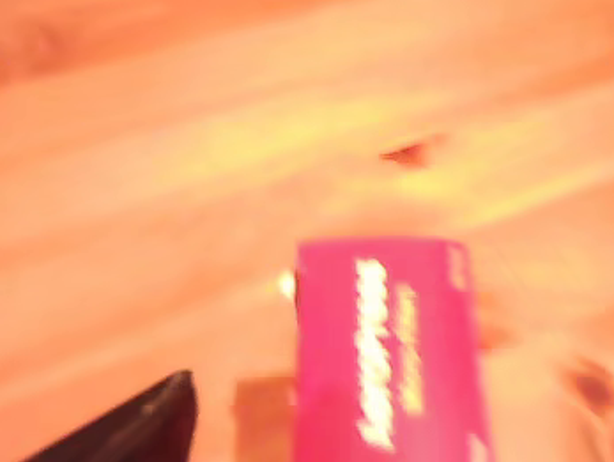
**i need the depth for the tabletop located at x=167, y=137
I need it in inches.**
Looks like 12.1 in.

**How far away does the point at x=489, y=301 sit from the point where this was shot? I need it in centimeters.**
25.0 cm or so.

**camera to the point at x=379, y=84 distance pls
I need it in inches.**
About 12.7 in.

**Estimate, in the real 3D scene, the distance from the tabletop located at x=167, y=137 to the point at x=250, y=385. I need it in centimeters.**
They're about 11.2 cm apart.

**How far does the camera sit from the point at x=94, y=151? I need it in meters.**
Approximately 0.304 m.

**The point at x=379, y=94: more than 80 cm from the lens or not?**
No.

